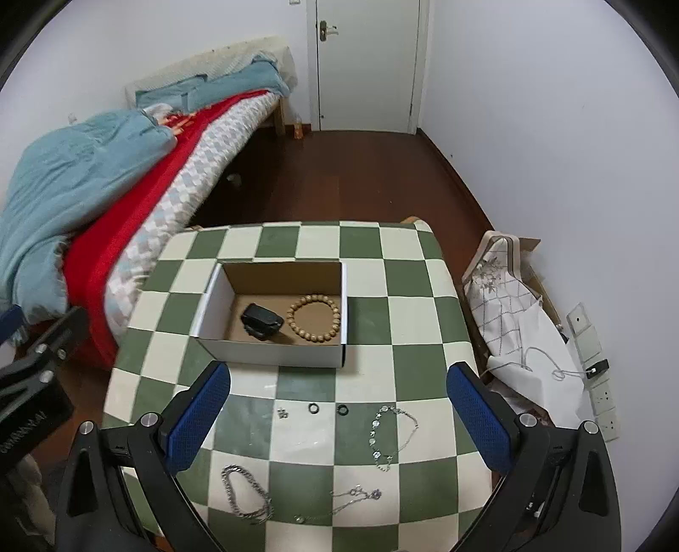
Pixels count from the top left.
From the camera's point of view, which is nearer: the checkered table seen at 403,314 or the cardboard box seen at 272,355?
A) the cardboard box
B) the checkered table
A
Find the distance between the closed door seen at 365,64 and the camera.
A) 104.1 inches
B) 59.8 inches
B
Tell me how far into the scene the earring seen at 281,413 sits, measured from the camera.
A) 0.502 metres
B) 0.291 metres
B
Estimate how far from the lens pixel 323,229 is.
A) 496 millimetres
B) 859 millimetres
A
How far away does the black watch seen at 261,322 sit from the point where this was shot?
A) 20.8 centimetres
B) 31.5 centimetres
B
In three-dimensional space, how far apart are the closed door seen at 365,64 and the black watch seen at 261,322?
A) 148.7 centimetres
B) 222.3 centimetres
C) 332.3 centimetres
B
